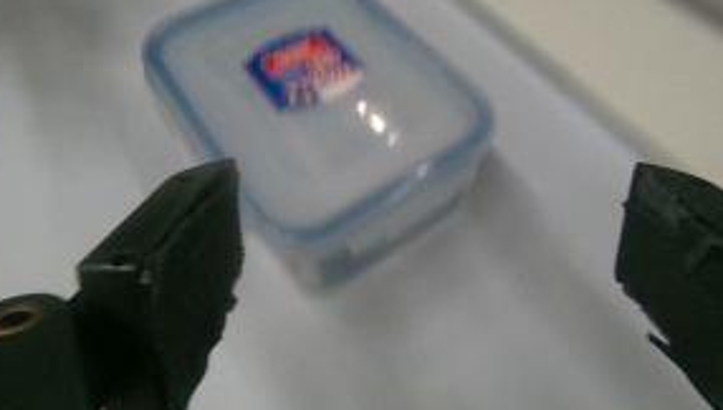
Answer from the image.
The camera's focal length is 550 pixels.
From where this photo was taken, how far away is the spot at pixel (x=656, y=44)?
(A) 5.4 cm (B) 11.7 cm (C) 25.3 cm (D) 2.5 cm
=> (C) 25.3 cm
Need depth of the spot at pixel (x=125, y=254) from the camera.
(A) 6.7 cm (B) 25.6 cm (C) 13.1 cm
=> (A) 6.7 cm
I want to know how far the spot at pixel (x=607, y=137) is from the camera.
(A) 13.4 cm (B) 24.0 cm
=> (B) 24.0 cm
Where along the depth axis is the spot at pixel (x=190, y=180), counting from the camera?
(A) 27.2 cm (B) 15.2 cm (C) 48.6 cm (D) 8.5 cm
=> (D) 8.5 cm
Range to the spot at pixel (x=104, y=350)?
(A) 1.8 cm (B) 3.5 cm (C) 13.1 cm (D) 6.8 cm
=> (D) 6.8 cm
what is distance of the spot at pixel (x=304, y=310) to the camera
(A) 20.2 cm (B) 10.5 cm
=> (A) 20.2 cm
Find the depth of the spot at pixel (x=218, y=226).
(A) 8.3 cm (B) 16.7 cm
=> (A) 8.3 cm
